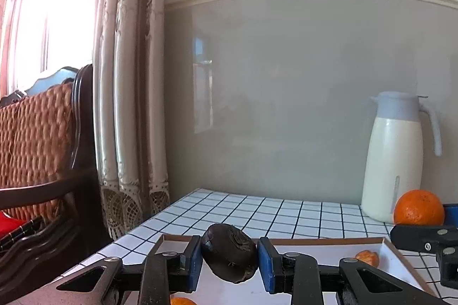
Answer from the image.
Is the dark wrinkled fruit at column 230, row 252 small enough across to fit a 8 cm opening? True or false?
true
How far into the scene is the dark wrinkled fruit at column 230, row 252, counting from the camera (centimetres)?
The camera is 13.1 cm from the dark wrinkled fruit at column 230, row 252.
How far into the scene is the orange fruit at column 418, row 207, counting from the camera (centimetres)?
About 15.0 cm from the camera.
